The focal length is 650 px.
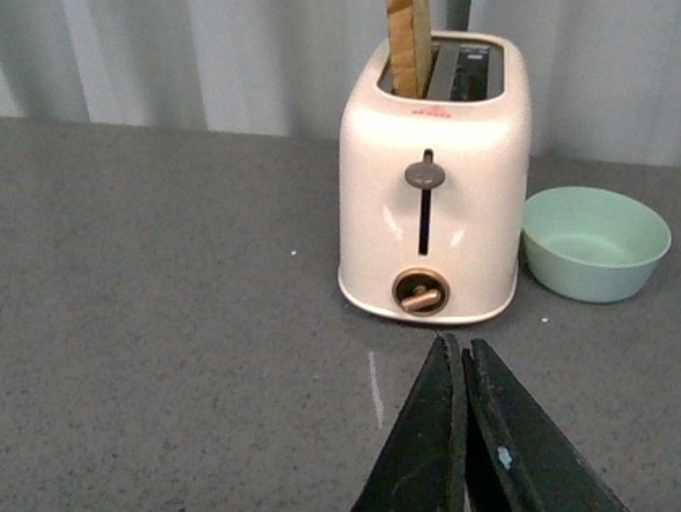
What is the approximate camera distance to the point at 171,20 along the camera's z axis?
2.375 feet

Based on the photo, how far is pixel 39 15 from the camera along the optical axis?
75.2cm

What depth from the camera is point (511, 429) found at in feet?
0.248

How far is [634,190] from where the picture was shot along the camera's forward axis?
0.652 meters

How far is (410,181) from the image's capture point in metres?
0.362

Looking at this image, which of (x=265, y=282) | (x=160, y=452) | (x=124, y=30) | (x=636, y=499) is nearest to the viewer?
(x=636, y=499)

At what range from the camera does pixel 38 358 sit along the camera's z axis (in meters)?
0.472

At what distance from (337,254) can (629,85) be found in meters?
0.360

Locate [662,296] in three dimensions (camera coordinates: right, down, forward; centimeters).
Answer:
(25.8, 3.3, 50.1)

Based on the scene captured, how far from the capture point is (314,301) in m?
0.512

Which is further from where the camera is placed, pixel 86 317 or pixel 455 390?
pixel 86 317

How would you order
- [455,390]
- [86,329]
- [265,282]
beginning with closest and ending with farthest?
[455,390]
[86,329]
[265,282]

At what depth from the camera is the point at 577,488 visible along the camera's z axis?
6.7 cm

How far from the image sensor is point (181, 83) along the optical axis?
77.4cm

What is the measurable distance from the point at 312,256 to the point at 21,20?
0.480 m

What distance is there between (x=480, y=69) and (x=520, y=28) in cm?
19.9

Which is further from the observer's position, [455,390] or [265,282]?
[265,282]

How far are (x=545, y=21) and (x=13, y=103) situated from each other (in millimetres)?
638

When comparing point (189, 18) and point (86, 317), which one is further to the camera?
point (189, 18)

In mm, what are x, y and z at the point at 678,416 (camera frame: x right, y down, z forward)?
(214, 102, 397)

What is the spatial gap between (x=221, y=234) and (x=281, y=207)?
0.069 meters

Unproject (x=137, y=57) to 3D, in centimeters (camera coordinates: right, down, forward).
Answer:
(-23.4, -22.9, 75.9)

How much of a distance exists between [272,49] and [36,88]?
318 mm
